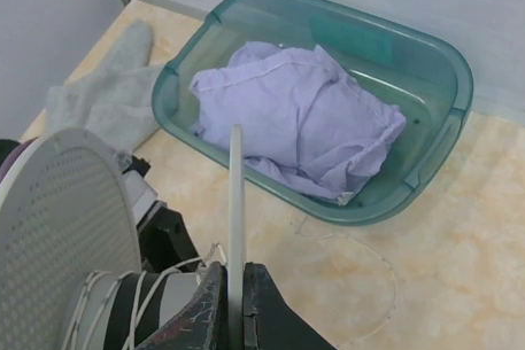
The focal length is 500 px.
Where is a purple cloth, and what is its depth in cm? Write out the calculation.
Pixel: (322, 129)
Edges: (259, 170), (327, 53)
Size in pixels = √((327 - 259)² + (170 - 53)²) = 135 px
Actual size ≈ 16.6 cm
Distance from the camera = focal length × actual size / size in pixels = 500 × 16.6 / 135 = 61.5 cm
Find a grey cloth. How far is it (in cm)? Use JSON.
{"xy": [102, 102], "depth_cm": 76.1}
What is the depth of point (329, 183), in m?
0.57
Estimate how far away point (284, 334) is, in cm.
8.9
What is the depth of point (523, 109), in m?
0.58
